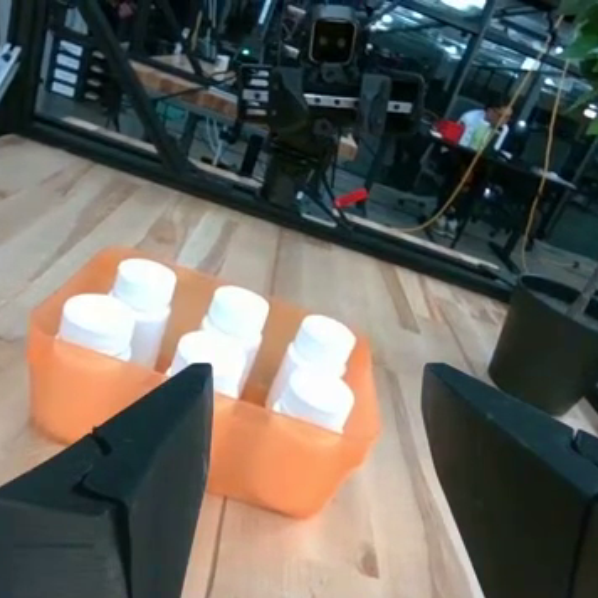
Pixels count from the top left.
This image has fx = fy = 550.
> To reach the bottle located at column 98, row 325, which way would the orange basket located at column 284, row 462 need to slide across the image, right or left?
Left
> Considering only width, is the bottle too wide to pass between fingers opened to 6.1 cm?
No
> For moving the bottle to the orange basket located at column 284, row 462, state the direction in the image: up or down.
Down
